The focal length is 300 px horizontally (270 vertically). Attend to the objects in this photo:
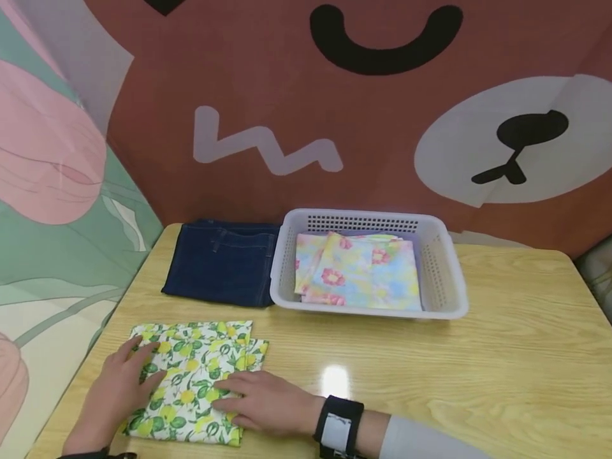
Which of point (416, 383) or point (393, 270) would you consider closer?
point (416, 383)

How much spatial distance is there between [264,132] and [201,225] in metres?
0.348

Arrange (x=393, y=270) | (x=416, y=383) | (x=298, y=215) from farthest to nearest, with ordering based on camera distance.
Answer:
(x=298, y=215)
(x=393, y=270)
(x=416, y=383)

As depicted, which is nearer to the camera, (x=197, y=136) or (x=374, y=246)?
(x=197, y=136)

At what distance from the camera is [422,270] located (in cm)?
65.9

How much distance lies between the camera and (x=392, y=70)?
0.413 metres

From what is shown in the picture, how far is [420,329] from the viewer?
0.592 meters

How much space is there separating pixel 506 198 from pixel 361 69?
0.402 metres

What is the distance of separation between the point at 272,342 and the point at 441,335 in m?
0.326

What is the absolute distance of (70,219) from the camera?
1.643 ft

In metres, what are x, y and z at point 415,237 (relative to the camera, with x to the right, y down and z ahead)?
(0.245, 0.021, 0.669)

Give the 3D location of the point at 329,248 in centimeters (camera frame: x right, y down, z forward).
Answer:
(5.0, 4.6, 64.6)

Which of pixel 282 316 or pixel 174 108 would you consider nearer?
pixel 174 108

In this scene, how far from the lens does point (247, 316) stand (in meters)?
0.609

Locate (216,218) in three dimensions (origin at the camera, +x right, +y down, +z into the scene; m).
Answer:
(-0.230, -0.032, 0.778)

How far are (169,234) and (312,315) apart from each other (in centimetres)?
42.2

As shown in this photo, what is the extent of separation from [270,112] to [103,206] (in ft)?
1.218

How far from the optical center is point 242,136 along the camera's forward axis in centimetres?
54.7

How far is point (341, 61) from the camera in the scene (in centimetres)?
40.7

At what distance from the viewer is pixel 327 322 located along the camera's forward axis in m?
0.606

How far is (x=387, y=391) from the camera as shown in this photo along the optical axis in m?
0.512

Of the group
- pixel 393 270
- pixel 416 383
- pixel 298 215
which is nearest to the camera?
pixel 416 383

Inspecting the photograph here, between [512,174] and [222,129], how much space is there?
0.534 metres
